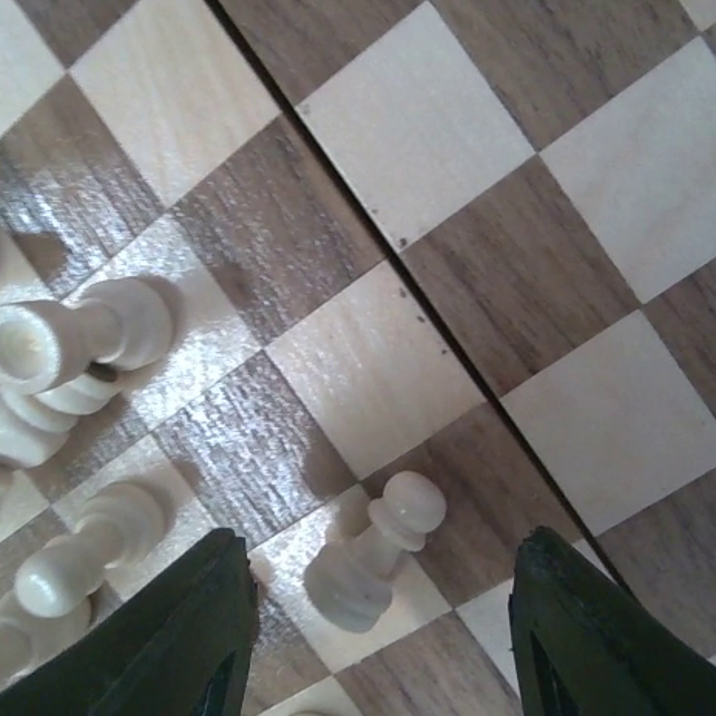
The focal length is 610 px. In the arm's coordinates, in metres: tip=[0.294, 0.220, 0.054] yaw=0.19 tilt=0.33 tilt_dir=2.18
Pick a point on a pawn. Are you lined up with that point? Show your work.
Pawn: pixel (347, 580)
Where the gripper would land: (387, 535)
Offset right in the picture ≈ -0.005 m
Offset up in the picture ≈ -0.007 m
Picture right, in the arm's axes = (cos(yaw), sin(yaw)) = (cos(0.19), sin(0.19)) = (0.982, 0.189)
Picture up, in the arm's axes = (-sin(yaw), cos(yaw)) = (-0.189, 0.982)
Move = offset right × picture right + offset up × picture up = -0.005 × (0.982, 0.189) + (-0.007) × (-0.189, 0.982) = (-0.004, -0.008) m
New position = tip + move = (0.294, 0.220) + (-0.004, -0.008) = (0.290, 0.212) m
Length of the move = √((-0.004)² + (-0.008)²) = 0.009 m
Lined up (within 0.02 m)? 0.009 < 0.02, so yes
